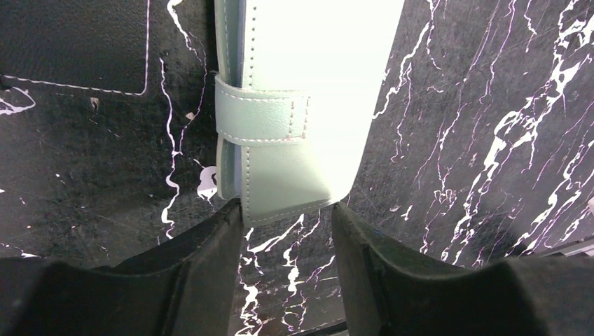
Question: How much distance separates the camera from pixel (419, 112)? Answer in a sentence.
Answer: By my estimate, pixel (419, 112) is 185 mm from the camera.

Question: Work out how far pixel (469, 138) is from the camera's viewpoint. Answer in a sentence.
Answer: Along the camera's viewing axis, pixel (469, 138) is 217 mm out.

Question: Pixel (547, 151) to pixel (149, 141), how far? Answer in a sentence.
Answer: The real-world distance between pixel (547, 151) and pixel (149, 141) is approximately 323 mm.

Question: Camera-to-pixel (270, 167) range? Answer in a sentence.
Answer: Looking through the camera, pixel (270, 167) is about 123 mm away.

Question: Pixel (337, 16) vs pixel (149, 141): is the first one farther from the camera?
Answer: no

Question: What's the camera depth reading for pixel (300, 38)? Answer in a sentence.
Answer: The camera sees pixel (300, 38) at a depth of 99 mm.

